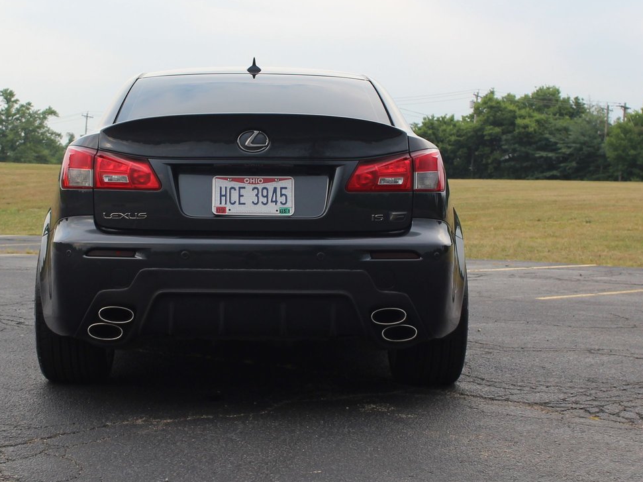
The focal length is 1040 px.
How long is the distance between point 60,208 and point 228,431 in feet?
4.03

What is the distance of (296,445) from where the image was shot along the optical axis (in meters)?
3.96

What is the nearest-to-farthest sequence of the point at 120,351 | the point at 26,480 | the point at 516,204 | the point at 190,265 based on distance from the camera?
the point at 26,480 → the point at 190,265 → the point at 120,351 → the point at 516,204

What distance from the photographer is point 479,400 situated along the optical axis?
485cm

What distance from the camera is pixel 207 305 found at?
14.0 feet

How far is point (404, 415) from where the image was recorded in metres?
4.50

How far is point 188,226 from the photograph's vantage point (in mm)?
4301

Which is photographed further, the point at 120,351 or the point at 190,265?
the point at 120,351

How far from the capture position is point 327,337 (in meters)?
4.40

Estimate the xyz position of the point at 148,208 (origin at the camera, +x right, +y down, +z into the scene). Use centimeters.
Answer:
(-72, -13, 432)

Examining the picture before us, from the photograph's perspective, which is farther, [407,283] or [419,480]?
[407,283]

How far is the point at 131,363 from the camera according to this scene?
558 centimetres

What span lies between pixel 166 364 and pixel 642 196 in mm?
41752

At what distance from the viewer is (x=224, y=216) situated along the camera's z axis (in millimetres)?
4308

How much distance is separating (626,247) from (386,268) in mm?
18453

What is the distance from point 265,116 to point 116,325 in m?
1.08

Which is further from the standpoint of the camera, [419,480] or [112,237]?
[112,237]

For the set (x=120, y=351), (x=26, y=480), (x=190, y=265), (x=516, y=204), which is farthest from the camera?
(x=516, y=204)

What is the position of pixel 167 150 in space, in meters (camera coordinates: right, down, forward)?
(-0.65, -0.38, 4.35)

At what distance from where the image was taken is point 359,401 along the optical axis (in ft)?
15.6

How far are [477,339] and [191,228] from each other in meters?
2.89

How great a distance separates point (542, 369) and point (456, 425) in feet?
4.87

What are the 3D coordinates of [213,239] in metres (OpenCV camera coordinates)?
(-0.45, -0.01, 4.27)
